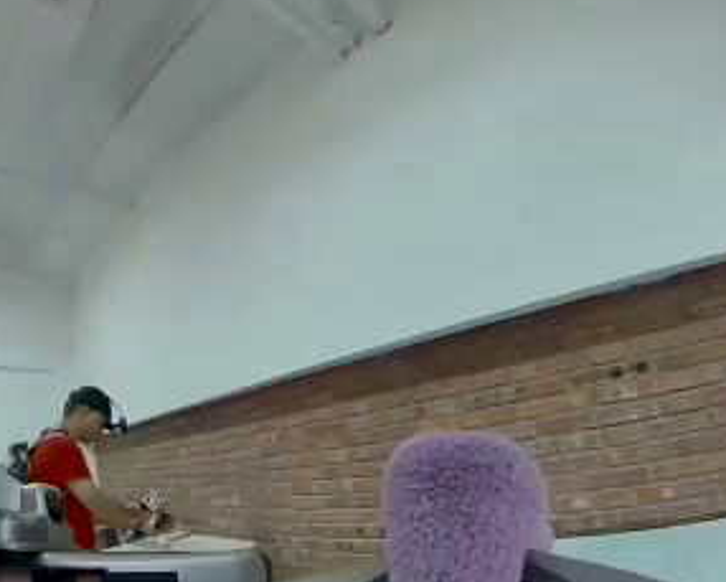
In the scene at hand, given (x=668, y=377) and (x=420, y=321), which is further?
(x=420, y=321)

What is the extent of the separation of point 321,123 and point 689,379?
1.630 meters

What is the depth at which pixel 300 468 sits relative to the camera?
4.948 ft

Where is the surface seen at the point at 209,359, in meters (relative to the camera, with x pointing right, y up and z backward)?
(-0.732, -0.305, -1.823)

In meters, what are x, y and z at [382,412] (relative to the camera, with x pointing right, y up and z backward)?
(0.056, -0.423, -1.305)

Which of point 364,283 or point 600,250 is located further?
point 364,283

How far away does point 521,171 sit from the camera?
1.016 m

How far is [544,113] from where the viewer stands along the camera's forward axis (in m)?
1.011

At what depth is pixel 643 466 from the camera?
74.3 centimetres

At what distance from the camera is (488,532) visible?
65 millimetres

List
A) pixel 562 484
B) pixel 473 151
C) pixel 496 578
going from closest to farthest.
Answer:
pixel 496 578
pixel 562 484
pixel 473 151

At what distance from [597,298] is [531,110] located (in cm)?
59.3

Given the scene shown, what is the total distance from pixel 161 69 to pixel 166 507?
2545mm

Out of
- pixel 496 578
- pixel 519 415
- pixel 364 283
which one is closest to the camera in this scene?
pixel 496 578

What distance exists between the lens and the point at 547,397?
0.958 metres

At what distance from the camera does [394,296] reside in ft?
3.939

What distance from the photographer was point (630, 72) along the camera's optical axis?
2.848 feet

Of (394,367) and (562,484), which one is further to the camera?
(394,367)

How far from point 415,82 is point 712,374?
135.5 centimetres

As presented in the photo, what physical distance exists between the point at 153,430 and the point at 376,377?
6.308ft

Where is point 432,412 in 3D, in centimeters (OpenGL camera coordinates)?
(21.5, -39.1, -118.0)

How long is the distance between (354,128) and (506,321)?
37.15 inches

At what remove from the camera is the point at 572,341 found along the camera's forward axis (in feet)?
3.117
